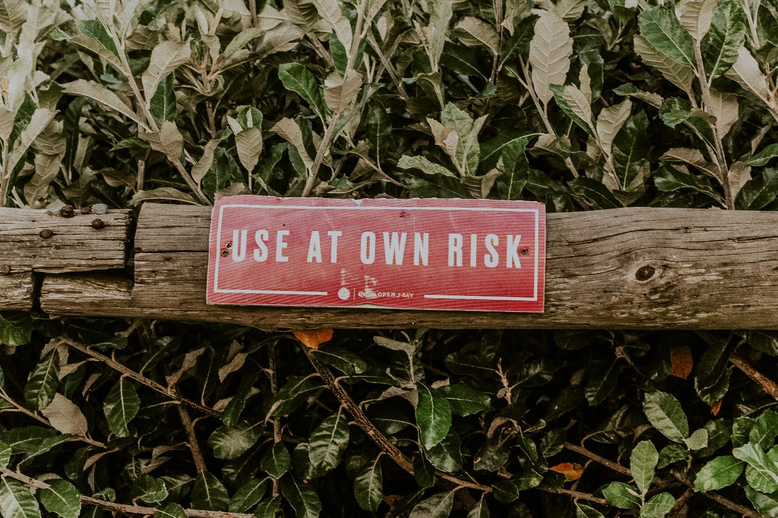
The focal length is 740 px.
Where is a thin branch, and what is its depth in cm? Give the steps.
Position in the image: (373, 428)
Edges: (303, 349), (491, 491)
Apparent size = sqrt((491 - 303)**2 + (491 - 349)**2) = 236 px
True size ~ 28.0 cm
Distance from the camera = focal length * true size / apparent size = 740 * 28.0 / 236 = 87.8 cm
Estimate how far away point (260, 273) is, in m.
0.687
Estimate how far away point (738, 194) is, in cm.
79.3
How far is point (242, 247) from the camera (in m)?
0.688
